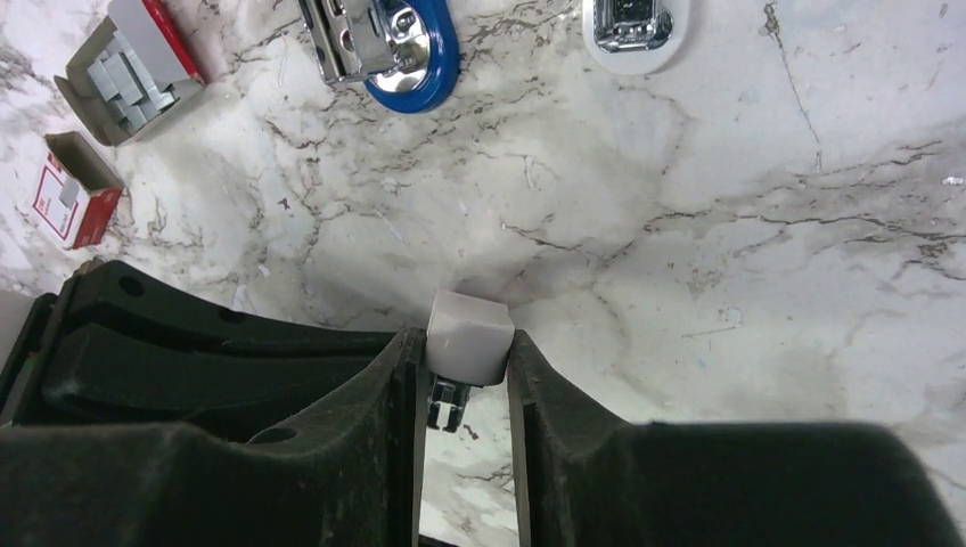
Question: How far are the pincers' tips from the red-and-white box near column 79, row 185 (millimeters)?
Answer: 249 millimetres

